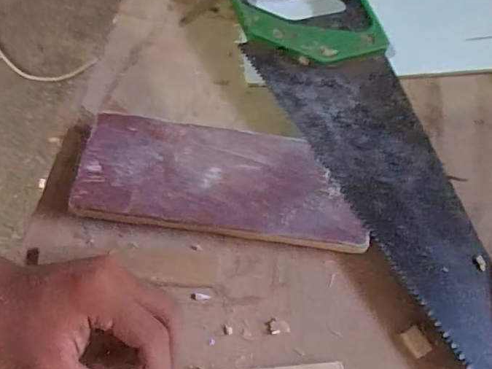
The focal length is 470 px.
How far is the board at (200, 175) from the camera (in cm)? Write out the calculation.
Endpoints: (69, 192), (369, 231)
True size ≈ 23.7 cm
Size in the image = sqrt((369 - 69)^2 + (231 - 192)^2) = 303 px
Depth = focal length * true size / size in the image = 470 * 23.7 / 303 = 36.8 cm
